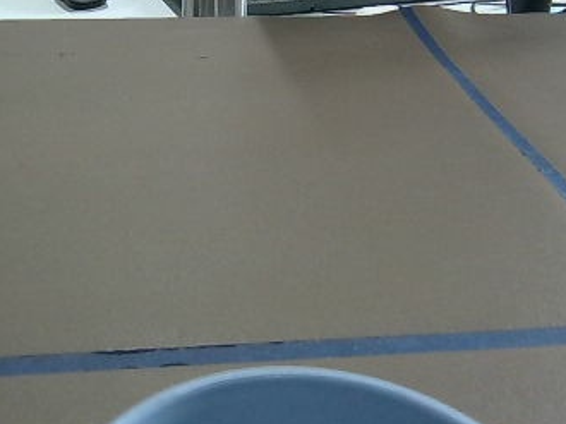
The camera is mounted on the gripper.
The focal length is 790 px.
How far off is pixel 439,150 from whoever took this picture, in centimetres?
46.1cm
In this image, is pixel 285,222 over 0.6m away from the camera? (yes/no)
No
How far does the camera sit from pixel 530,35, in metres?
0.642m
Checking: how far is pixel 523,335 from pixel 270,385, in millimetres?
180mm
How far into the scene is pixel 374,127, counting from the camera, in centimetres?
48.0cm
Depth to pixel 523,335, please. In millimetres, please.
324mm
